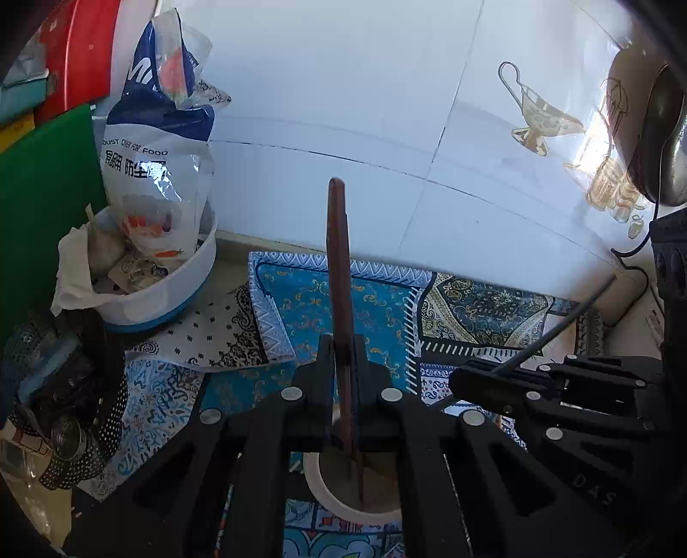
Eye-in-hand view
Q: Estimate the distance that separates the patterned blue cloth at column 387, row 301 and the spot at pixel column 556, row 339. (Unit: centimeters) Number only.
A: 33.5
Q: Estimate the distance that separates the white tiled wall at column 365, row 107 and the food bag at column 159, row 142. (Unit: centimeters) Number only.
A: 18.5
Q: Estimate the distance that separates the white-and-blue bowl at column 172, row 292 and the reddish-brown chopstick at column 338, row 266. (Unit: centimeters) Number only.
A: 17.3
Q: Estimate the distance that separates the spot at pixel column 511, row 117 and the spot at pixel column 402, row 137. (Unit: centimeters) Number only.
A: 12.1
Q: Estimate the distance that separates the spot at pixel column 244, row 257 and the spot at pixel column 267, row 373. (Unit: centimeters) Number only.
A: 16.3
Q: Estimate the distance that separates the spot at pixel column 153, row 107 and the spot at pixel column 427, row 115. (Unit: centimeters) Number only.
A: 23.6
